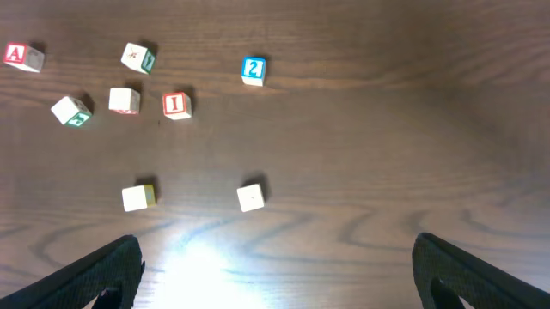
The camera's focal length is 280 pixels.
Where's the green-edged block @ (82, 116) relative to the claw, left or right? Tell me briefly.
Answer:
My answer: left.
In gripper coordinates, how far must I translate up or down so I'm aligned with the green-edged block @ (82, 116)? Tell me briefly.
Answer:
Shift 4.8 centimeters down.
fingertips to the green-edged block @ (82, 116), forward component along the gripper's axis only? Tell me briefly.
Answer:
It's 31.7 centimeters.
